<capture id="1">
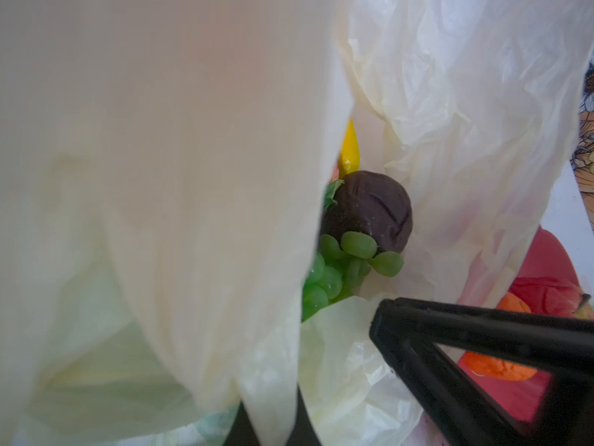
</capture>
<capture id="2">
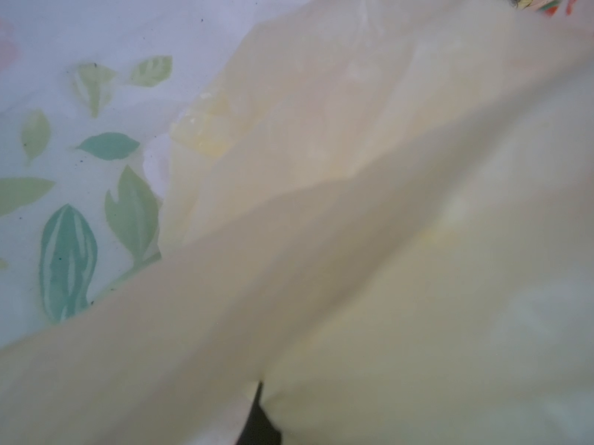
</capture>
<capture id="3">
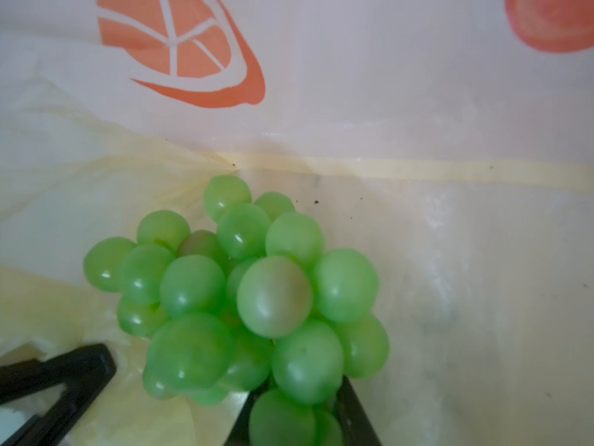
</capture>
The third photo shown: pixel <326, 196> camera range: 12.3 cm
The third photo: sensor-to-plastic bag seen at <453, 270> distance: 10.7 cm
